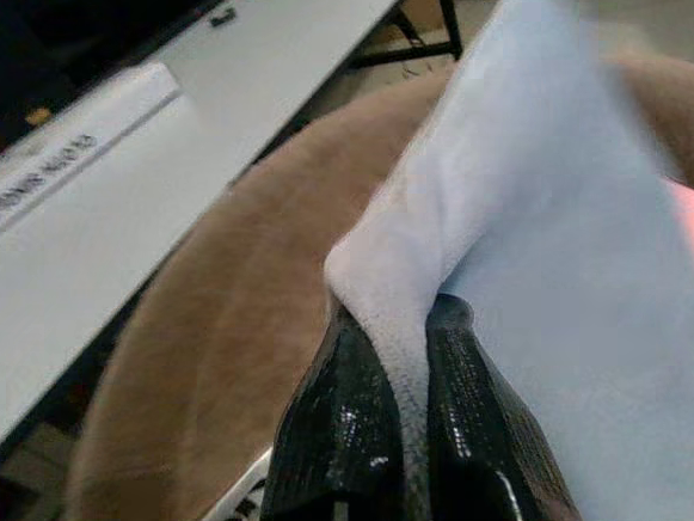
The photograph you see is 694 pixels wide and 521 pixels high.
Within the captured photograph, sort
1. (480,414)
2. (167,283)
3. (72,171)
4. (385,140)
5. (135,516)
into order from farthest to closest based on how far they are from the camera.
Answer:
(72,171) → (385,140) → (167,283) → (135,516) → (480,414)

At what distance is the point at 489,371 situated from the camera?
6.6 centimetres

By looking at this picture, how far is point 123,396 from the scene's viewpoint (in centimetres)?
32.9

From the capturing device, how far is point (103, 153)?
2.322ft

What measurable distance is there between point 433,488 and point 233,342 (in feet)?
1.041

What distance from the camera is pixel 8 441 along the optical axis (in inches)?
14.04

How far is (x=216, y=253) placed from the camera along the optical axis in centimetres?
40.4

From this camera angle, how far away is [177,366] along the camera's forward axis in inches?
13.54

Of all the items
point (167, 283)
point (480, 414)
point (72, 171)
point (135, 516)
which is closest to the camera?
point (480, 414)

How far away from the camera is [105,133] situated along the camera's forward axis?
2.325 feet

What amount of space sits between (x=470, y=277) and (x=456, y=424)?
0.046m

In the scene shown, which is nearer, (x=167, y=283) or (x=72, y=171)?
(x=167, y=283)

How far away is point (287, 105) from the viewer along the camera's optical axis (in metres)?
0.585

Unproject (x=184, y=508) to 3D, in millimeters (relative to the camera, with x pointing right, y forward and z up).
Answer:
(-98, 291, -150)

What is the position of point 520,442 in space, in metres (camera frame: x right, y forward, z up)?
(0.022, 0.059, -0.023)

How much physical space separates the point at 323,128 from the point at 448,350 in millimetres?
463

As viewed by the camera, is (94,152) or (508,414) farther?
(94,152)

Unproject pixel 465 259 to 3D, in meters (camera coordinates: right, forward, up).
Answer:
(0.024, 0.099, 0.000)

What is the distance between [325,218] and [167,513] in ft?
0.840

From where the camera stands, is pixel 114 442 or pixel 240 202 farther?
pixel 240 202

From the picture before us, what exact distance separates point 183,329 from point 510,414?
333 millimetres

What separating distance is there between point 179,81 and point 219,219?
504mm

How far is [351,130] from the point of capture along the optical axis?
495mm
